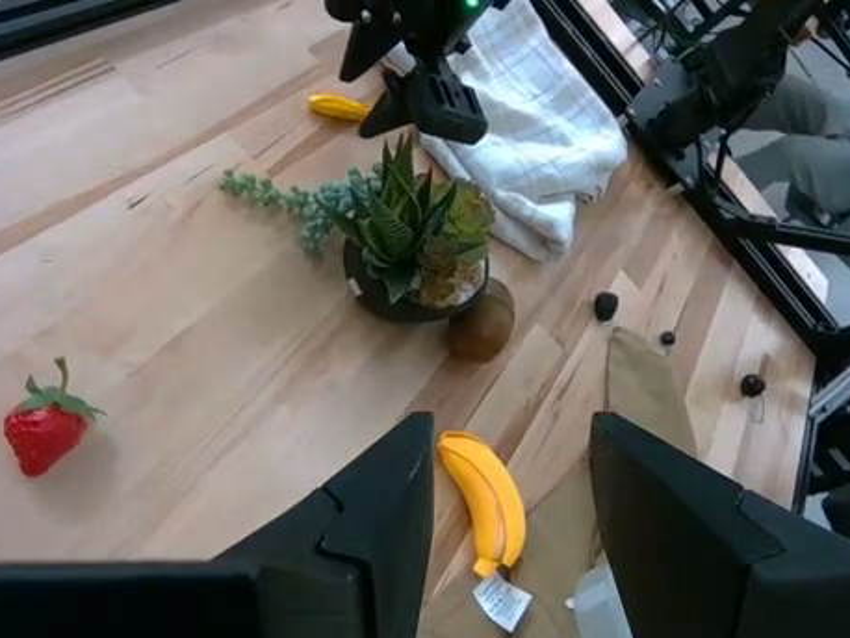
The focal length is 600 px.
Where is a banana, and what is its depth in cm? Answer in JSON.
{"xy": [477, 472], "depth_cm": 40.4}
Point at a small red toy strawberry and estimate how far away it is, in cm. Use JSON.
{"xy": [45, 425], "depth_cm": 27.8}
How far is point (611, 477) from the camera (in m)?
0.09
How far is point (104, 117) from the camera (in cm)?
37.2
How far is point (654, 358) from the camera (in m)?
0.60
